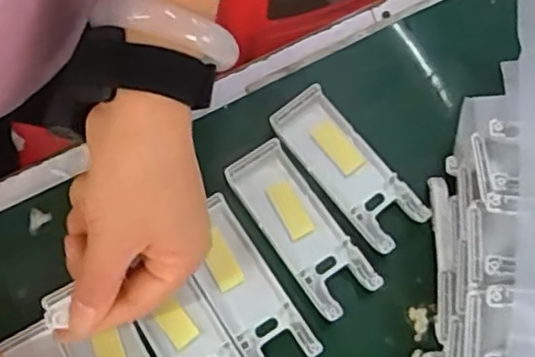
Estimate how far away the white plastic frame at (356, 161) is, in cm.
40.8
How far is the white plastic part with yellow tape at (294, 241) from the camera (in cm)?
39.2
